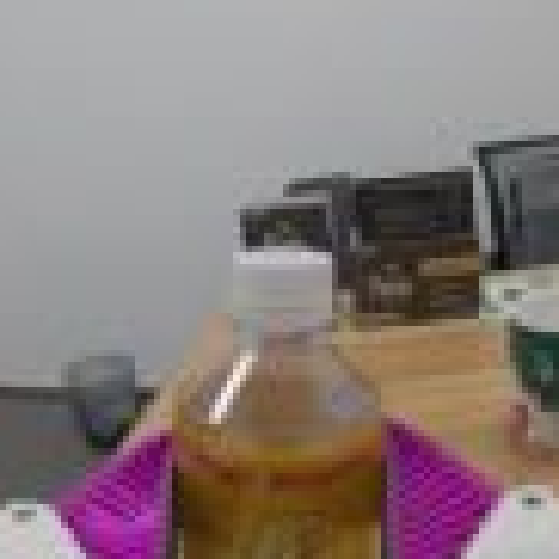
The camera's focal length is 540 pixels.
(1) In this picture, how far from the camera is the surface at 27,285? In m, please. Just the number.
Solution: 1.94
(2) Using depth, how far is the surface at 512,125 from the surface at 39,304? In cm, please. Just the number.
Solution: 187
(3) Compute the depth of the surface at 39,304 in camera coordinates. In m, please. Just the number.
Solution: 1.96
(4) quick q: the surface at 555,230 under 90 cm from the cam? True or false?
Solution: False.
